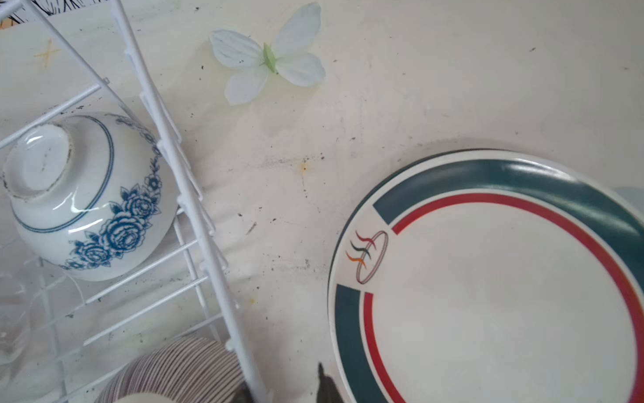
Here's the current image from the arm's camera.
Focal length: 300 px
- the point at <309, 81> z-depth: 10.1 inches
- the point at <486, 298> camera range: 7.7 inches
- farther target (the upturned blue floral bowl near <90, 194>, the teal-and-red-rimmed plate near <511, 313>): the teal-and-red-rimmed plate
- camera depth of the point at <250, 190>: 9.0 inches
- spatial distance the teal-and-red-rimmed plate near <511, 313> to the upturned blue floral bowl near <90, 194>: 10.2 inches
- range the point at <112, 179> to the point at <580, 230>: 10.8 inches
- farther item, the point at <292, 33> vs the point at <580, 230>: the point at <292, 33>
